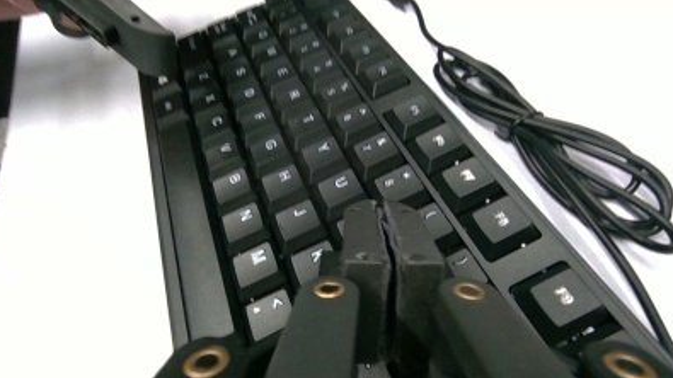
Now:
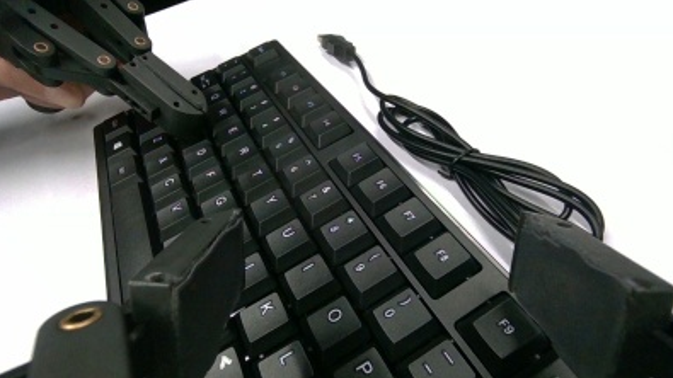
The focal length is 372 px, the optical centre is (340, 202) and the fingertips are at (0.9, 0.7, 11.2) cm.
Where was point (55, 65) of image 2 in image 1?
out of view
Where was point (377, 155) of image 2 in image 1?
[435, 110]
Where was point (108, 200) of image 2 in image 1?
[154, 134]
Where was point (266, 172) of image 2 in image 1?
[318, 119]
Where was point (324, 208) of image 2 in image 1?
[379, 161]
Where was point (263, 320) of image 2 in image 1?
[314, 266]
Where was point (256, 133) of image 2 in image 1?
[307, 77]
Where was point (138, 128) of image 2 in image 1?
[183, 63]
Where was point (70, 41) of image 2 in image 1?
out of view
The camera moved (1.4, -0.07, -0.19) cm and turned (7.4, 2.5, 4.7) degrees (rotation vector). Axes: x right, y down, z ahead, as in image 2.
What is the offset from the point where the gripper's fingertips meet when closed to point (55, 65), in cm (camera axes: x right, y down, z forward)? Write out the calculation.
In image 1: out of view, so can't triangulate
Depth ≈ 16.3 cm
Right of the camera = (x − centre x) × depth ÷ focal length = (55 − 340) × 16.3 ÷ 372 = -12.5 cm
Down from the camera = (y − centre y) × depth ÷ focal length = (65 − 202) × 16.3 ÷ 372 = -6.0 cm
From the fingertips = (right, down, depth) − fingertips = (-12.5, -6.0, 16.3) − (0.9, 0.7, 11.2) = (-13.4, -6.7, 5.1) cm
If I closed now, would that point be between the fingertips? no
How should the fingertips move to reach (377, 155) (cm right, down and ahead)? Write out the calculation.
In image 1: (435, 110)
Lens distortion: small
Corrected for the turn = (435, 110) rotated by (-7.4, -2.5, -4.7) degrees = (410, 154)
Disparity in x = 410 − 377 = 33 px
Pixels from centre = 410 − 340 = 70 px
Depth = (focal length × move right − pixels from centre × move ahead) ÷ disparity = (372 × 1.4 − 70 × (-0.19)) ÷ 33 = (520.8 − (-13.3)) ÷ 33 = 534.1 ÷ 33 = 16.2 cm
Right of the camera = (x − centre x) × depth ÷ focal length = (377 − 340) × 16.2 ÷ 372 = 1.6 cm
Down from the camera = (y − centre y) × depth ÷ focal length = (155 − 202) × 16.2 ÷ 372 = -2.0 cm
From the fingertips = (right, down, depth) − fingertips = (1.6, -2.0, 16.2) − (0.9, 0.7, 11.2) = (0.7, -2.7, 5.0) cm
If I closed now, would that point be between the fingertips? no
